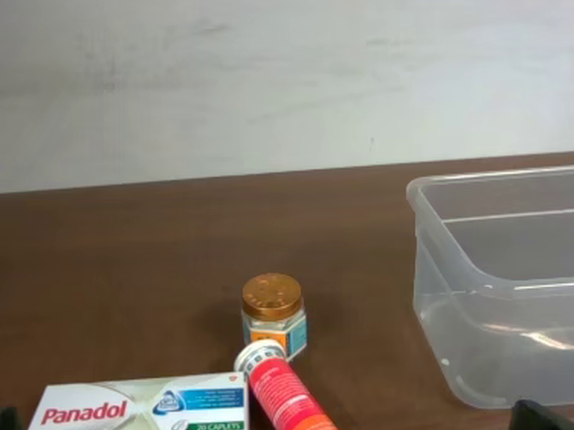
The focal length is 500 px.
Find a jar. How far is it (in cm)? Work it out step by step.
Position in the image: (274, 314)
Edge pixels: (243, 315), (304, 315)
Apparent size = 304 − 243 = 61 px
Physical size ≈ 4.0 cm
Distance from the camera = focal length × physical size ÷ apparent size = 500 × 4.0 ÷ 61 = 32.8 cm
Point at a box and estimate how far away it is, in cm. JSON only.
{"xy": [151, 427], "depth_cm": 26.6}
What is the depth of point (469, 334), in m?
0.258
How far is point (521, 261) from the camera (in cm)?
37.2
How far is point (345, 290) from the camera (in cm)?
40.7
